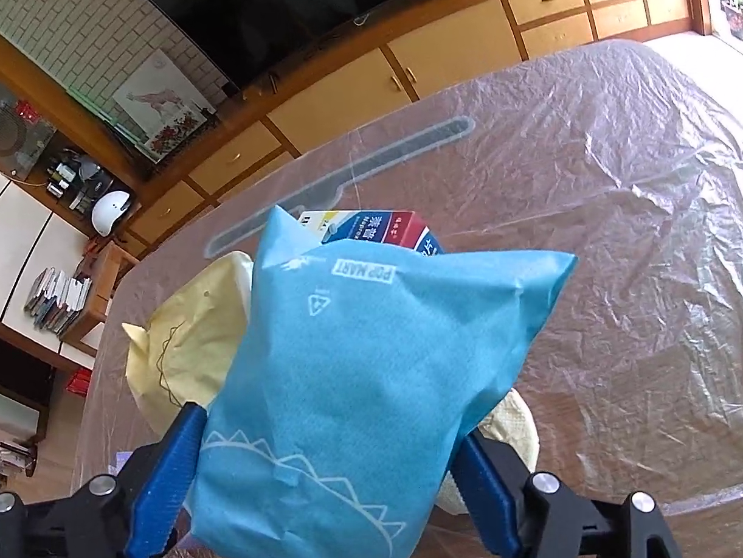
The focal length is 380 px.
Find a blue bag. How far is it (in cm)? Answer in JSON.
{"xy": [360, 393], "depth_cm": 7.9}
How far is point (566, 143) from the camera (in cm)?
17.6
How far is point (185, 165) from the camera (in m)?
1.51
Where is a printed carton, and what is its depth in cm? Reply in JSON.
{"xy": [374, 228], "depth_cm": 16.9}
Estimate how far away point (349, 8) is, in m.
1.15
